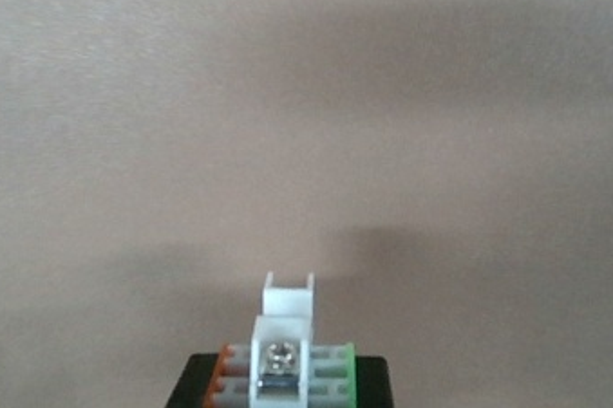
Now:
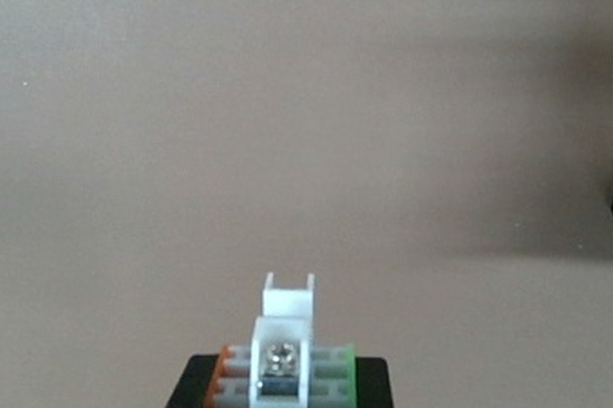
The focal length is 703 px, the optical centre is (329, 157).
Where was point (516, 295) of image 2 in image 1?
out of view
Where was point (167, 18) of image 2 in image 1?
[463, 220]
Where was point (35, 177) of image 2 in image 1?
out of view
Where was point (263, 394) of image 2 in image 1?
moved
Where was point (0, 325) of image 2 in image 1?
out of view
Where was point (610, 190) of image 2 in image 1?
out of view
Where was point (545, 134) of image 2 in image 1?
out of view
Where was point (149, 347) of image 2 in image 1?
out of view
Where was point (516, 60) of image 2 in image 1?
out of view
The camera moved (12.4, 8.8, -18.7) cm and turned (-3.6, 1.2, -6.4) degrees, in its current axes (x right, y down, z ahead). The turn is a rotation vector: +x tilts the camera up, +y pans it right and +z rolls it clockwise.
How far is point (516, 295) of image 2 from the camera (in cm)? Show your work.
Same point in image 1: out of view, so can't triangulate
Depth ≈ 43.6 cm
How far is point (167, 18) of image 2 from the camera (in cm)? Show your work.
Same point in image 1: (463, 220)
Lens distortion: small
Without the rotation = (463, 220) rotated by (3.6, -1.2, 6.4) degrees = (442, 189)
Shift in x = 442 - 167 = 275 px
Pixels from centre = 442 - 329 = 113 px
Depth = (focal length * move right - pixels from centre * move ahead) / shift = (703 * 12.4 - 113 * (-18.7)) / 275 = (8717.2 - (-2113.1)) / 275 = 10830.3 / 275 = 39.4 cm
